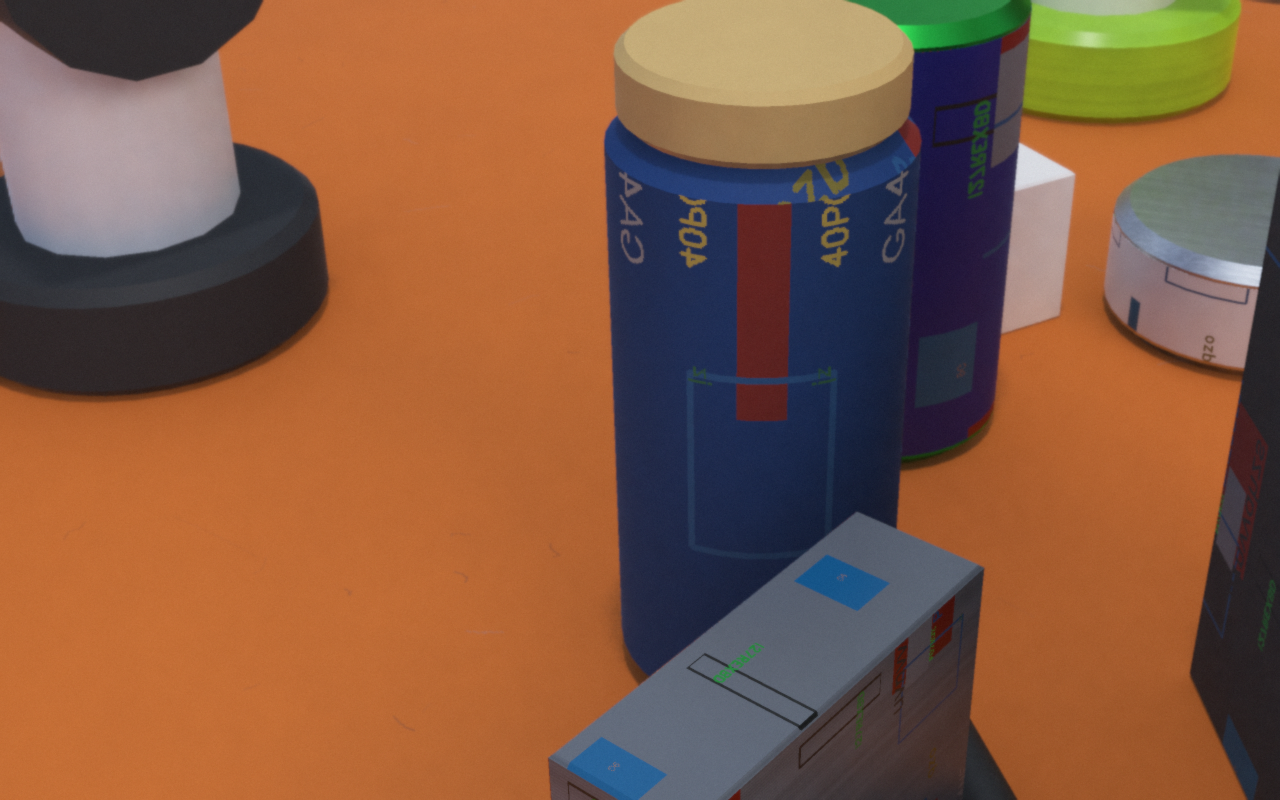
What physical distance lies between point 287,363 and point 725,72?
0.798ft

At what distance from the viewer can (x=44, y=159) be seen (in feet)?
1.652

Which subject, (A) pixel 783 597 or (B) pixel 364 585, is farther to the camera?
(B) pixel 364 585

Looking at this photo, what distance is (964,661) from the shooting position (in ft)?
1.062

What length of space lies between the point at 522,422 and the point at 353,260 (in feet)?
0.386

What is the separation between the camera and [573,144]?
26.12 inches

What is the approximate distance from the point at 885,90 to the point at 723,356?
0.058 meters

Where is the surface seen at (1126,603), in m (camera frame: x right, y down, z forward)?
(0.116, 0.048, 0.427)

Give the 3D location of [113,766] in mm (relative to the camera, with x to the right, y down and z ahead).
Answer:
(-114, 79, 388)

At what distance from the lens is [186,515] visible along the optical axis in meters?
0.467

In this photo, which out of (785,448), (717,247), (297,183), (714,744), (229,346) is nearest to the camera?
(714,744)

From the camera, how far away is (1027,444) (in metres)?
0.486

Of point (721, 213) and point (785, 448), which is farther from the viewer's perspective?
point (785, 448)

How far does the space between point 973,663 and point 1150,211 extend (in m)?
0.241

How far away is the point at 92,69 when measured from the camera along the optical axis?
47.0 centimetres

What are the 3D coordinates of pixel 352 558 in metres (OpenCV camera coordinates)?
(-0.072, 0.040, 0.450)

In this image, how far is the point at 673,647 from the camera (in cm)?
38.8

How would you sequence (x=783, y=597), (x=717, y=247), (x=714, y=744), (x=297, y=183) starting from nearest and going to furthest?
(x=714, y=744) → (x=783, y=597) → (x=717, y=247) → (x=297, y=183)

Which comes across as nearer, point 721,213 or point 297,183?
point 721,213

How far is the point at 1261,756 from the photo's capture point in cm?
36.2

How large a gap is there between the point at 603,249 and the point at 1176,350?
0.608 feet

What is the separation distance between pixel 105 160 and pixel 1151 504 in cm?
29.9

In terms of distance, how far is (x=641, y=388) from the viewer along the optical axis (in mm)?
360
